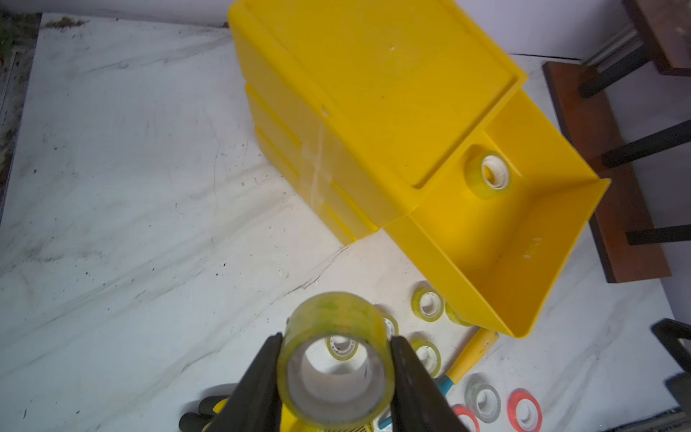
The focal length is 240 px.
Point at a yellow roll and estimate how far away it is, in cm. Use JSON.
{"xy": [329, 401], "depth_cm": 8.8}
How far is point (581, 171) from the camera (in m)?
0.247
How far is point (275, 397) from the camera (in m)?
0.081
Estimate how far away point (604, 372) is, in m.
0.425
